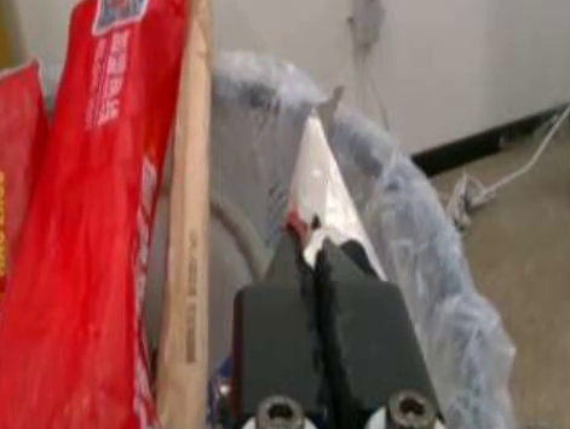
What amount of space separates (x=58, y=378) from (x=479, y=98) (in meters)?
1.302

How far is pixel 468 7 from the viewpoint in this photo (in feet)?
4.103

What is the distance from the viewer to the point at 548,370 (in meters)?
0.773

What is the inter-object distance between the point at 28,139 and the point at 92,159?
39mm

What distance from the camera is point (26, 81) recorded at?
18.8 cm

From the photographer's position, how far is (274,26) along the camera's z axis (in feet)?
3.595

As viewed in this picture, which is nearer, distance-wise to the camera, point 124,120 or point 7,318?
point 7,318

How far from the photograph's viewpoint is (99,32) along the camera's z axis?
0.171 metres

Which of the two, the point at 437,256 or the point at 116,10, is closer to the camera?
the point at 116,10

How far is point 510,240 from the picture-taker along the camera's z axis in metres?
1.042

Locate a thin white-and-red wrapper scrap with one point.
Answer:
[323,187]

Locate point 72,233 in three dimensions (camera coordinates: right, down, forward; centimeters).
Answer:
(-5.0, 0.3, 13.4)

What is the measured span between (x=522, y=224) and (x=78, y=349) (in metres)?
1.066

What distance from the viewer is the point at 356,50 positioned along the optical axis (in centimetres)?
117.0

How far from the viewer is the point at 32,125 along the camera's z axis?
0.174 meters

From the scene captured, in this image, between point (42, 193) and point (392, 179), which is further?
point (392, 179)

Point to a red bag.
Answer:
(82, 235)

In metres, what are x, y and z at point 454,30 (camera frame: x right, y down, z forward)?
(0.348, -0.283, 1.250)

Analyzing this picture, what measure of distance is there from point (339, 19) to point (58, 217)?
1054 mm

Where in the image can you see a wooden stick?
(193,258)
